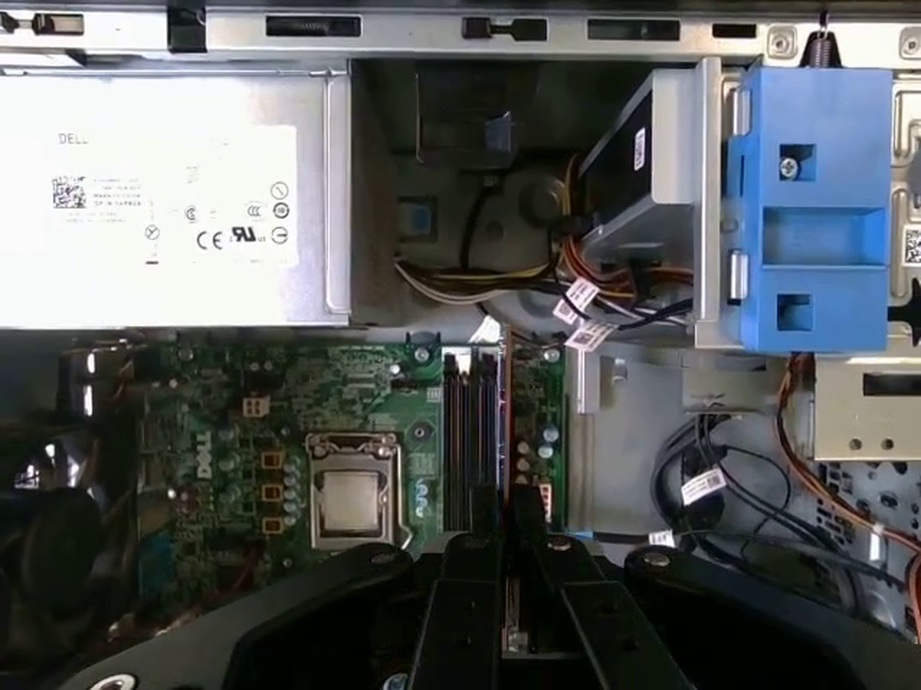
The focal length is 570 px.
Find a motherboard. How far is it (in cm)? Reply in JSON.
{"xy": [289, 453], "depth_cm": 31.9}
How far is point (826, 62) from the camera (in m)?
0.164
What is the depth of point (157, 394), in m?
0.315
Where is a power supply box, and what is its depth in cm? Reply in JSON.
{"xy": [174, 197], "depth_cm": 17.3}
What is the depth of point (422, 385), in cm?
31.9
